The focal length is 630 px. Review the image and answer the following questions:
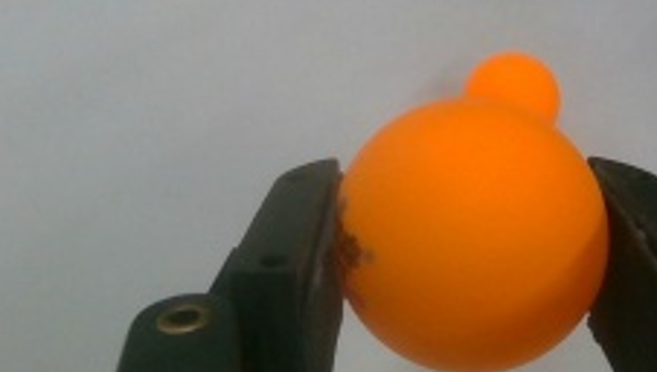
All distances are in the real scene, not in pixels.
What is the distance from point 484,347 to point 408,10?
0.260 m

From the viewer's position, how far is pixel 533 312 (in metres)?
0.069

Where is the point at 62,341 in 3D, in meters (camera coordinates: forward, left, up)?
(0.195, 0.077, -0.045)

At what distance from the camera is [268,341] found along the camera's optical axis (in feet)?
0.235

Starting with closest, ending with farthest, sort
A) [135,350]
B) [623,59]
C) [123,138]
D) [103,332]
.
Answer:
[135,350] < [103,332] < [123,138] < [623,59]

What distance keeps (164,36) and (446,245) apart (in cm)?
22.8

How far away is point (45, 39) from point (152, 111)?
0.054 metres

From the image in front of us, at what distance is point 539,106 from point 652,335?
0.185m

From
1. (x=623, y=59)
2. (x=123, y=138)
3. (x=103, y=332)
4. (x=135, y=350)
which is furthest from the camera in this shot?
(x=623, y=59)

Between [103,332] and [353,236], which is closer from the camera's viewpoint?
[353,236]

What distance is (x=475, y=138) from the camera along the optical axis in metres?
0.073

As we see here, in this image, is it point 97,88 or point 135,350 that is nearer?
point 135,350

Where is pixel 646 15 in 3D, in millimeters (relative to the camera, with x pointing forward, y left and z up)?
(342, -183, 98)

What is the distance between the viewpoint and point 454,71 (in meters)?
0.289

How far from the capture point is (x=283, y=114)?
0.257 meters

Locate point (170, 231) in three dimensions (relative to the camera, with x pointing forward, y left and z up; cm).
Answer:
(22.1, 5.3, -1.5)

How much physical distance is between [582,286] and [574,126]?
0.230m

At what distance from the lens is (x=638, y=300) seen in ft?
0.226

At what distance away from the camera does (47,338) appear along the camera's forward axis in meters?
0.195

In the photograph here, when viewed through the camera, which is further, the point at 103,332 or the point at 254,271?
the point at 103,332

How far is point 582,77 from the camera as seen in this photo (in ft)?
0.991

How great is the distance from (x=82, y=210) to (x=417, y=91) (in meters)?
0.142

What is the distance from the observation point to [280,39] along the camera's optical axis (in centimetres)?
28.2
